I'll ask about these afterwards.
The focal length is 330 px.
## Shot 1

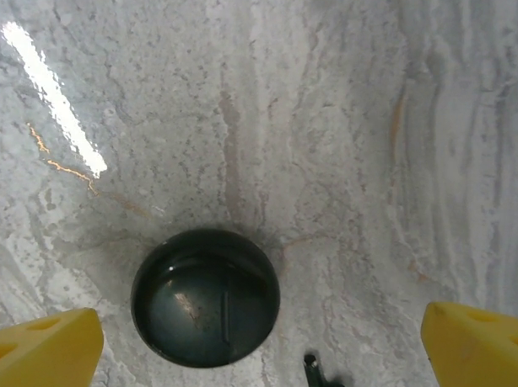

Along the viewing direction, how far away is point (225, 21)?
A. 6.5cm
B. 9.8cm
B
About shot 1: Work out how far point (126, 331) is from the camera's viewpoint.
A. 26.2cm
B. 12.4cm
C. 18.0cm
B
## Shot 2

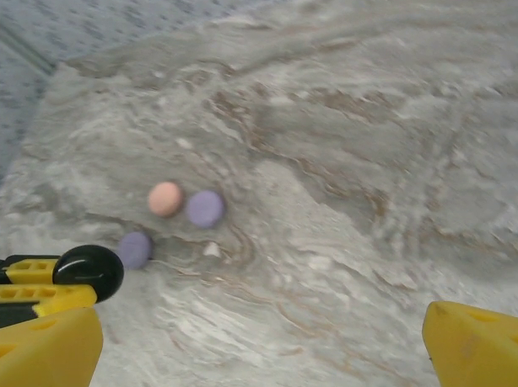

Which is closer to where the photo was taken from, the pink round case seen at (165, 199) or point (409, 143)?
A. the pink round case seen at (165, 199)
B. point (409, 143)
B
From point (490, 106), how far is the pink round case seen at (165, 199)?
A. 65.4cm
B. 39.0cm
B
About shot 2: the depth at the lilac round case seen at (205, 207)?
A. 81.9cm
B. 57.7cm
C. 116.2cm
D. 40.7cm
D
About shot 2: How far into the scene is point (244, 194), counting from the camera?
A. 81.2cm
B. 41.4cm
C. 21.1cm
B
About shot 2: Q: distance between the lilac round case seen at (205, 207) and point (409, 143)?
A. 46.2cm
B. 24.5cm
B
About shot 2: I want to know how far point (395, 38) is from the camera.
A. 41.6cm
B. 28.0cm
A
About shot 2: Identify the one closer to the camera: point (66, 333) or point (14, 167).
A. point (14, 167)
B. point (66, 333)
B
